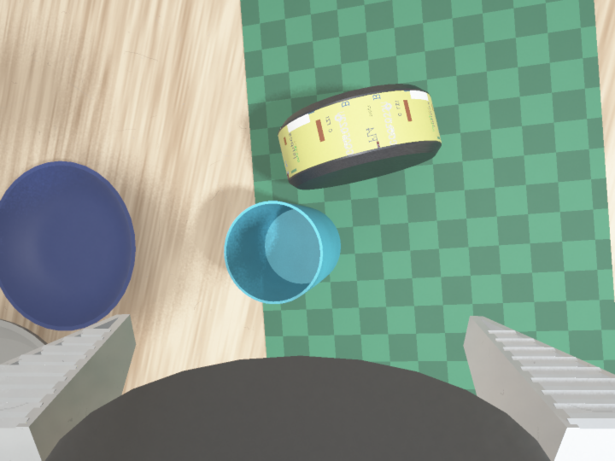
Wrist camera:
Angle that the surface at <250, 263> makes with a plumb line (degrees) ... 1 deg
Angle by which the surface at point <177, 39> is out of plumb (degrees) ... 90 deg
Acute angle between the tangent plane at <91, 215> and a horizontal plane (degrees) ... 0 deg
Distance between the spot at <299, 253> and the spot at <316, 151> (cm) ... 10.0 cm
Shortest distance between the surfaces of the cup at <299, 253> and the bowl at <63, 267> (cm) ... 8.3 cm
